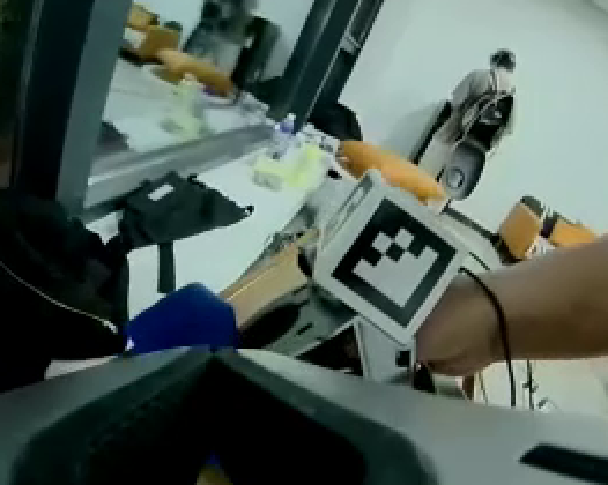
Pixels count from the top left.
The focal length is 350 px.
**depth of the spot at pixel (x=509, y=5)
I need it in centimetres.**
275.9 centimetres

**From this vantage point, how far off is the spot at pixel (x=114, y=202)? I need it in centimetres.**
72.6 centimetres

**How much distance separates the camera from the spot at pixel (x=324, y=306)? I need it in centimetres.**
22.7 centimetres

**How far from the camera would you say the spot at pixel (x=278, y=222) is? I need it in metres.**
1.151 metres

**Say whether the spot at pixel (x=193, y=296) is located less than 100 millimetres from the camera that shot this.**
no

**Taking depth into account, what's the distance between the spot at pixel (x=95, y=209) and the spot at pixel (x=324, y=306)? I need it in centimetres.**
65.2 centimetres

